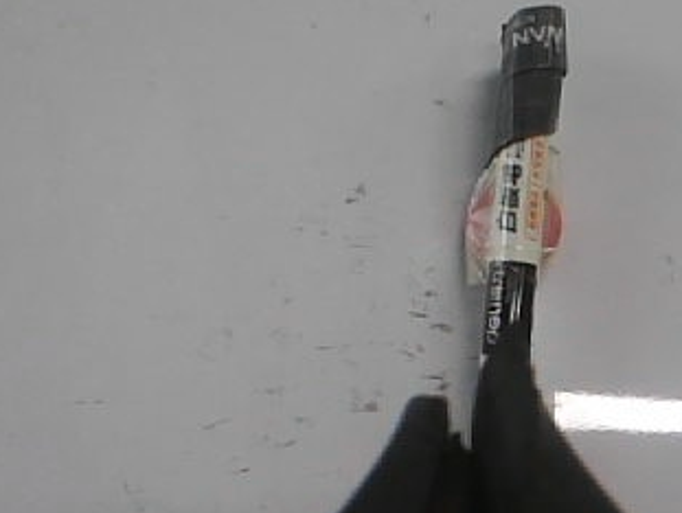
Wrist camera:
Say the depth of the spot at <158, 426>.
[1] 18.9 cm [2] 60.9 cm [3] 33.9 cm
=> 3
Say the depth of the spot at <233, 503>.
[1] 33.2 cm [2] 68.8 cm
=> 1
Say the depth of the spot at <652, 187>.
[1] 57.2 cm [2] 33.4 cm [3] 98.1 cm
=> 2
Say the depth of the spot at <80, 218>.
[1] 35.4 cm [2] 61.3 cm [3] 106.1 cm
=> 1
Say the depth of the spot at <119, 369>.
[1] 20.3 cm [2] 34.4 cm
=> 2
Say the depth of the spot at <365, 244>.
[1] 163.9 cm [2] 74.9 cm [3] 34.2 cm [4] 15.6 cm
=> 3
